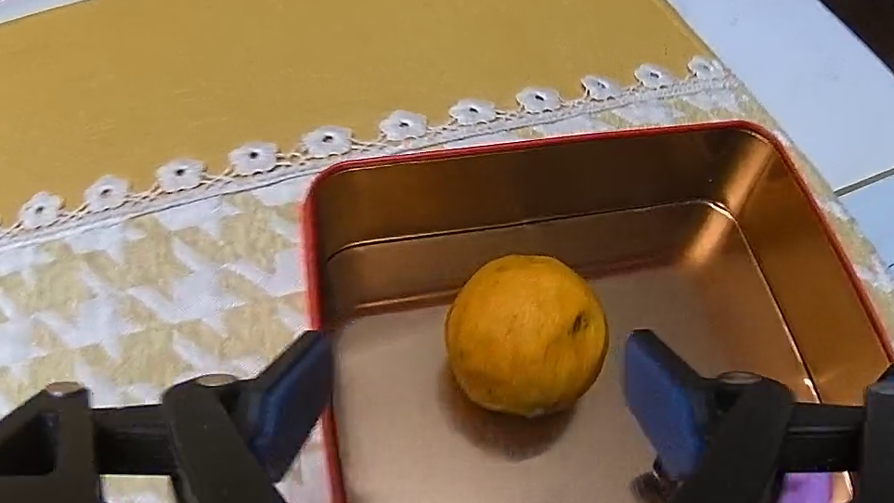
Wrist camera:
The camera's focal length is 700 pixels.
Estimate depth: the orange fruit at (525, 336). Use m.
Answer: 0.207
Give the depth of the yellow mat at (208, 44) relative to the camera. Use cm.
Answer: 35.6
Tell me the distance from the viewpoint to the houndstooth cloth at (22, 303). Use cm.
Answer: 25.0
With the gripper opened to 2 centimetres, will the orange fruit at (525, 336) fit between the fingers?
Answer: no
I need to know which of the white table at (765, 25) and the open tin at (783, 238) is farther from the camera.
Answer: white table
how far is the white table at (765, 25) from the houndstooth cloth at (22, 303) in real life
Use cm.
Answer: 44.9
